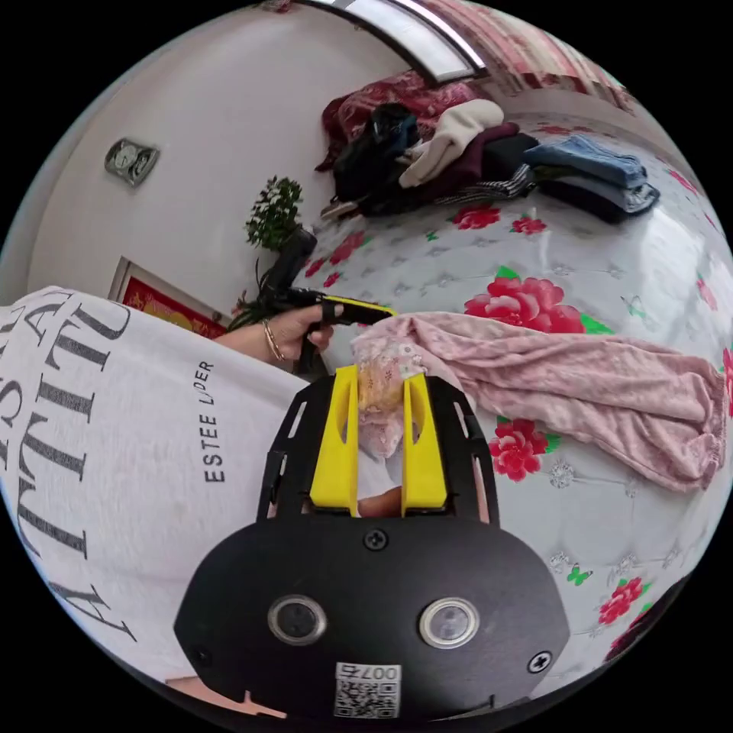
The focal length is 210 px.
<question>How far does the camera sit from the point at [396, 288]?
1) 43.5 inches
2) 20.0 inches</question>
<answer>2</answer>
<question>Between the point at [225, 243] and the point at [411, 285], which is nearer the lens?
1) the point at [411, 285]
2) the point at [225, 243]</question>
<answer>1</answer>
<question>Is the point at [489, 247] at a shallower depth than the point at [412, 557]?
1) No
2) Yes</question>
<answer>1</answer>
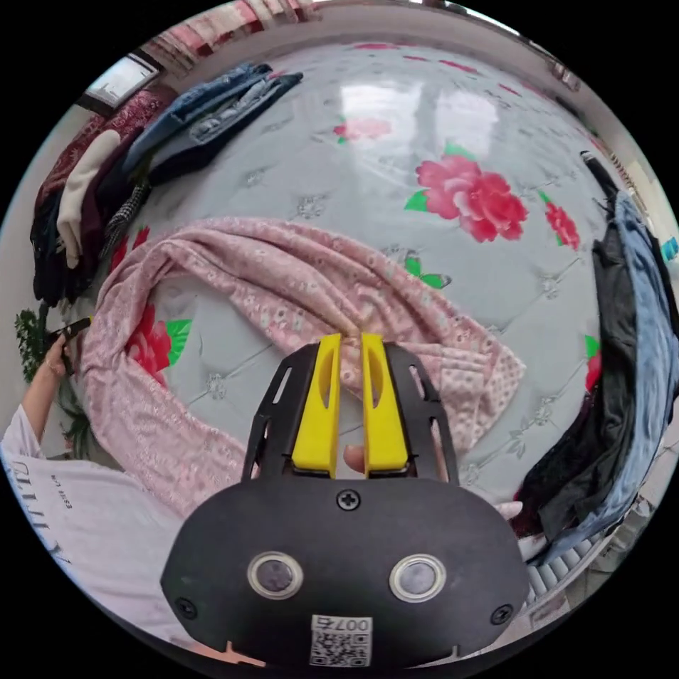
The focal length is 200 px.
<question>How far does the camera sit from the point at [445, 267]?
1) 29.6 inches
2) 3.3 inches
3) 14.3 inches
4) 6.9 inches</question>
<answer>4</answer>
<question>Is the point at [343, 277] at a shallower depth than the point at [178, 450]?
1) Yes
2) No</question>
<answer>1</answer>
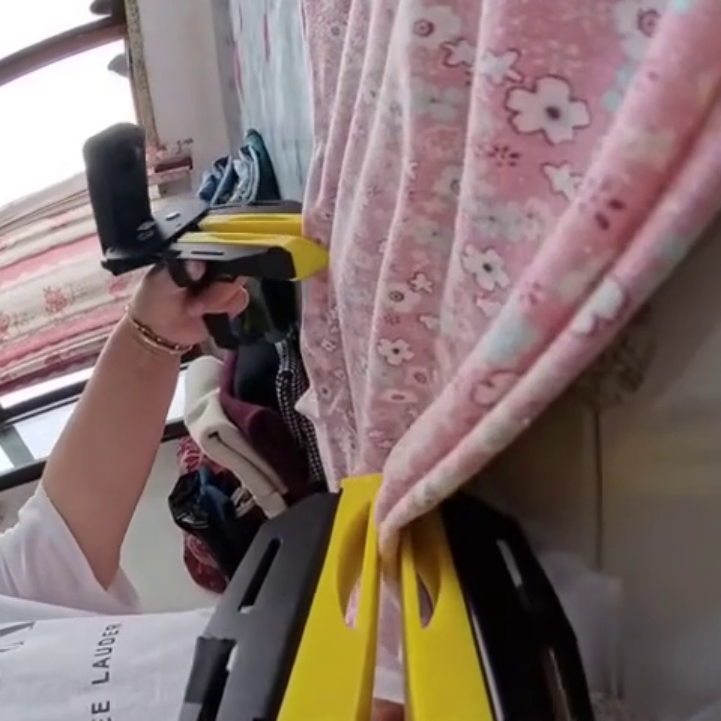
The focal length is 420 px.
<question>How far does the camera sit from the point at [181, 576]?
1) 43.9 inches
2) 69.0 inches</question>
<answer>2</answer>
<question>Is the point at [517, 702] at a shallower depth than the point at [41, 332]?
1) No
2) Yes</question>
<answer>2</answer>
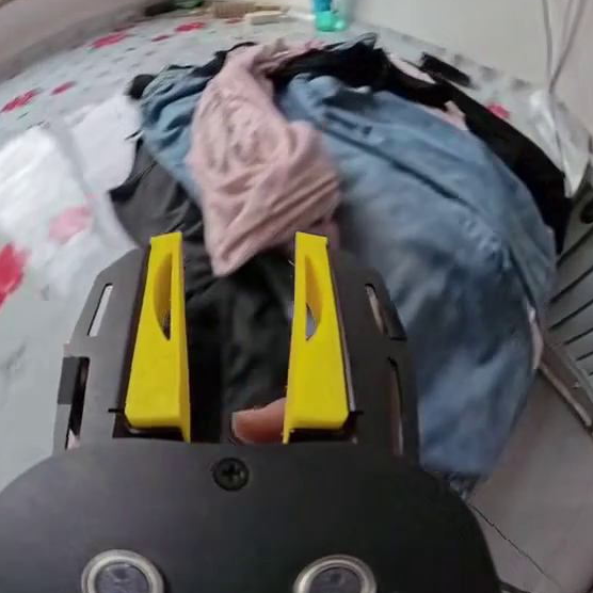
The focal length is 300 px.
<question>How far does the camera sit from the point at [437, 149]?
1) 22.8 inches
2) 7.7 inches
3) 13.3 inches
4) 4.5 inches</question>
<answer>3</answer>
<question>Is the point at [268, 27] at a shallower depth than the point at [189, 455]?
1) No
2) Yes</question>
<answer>1</answer>
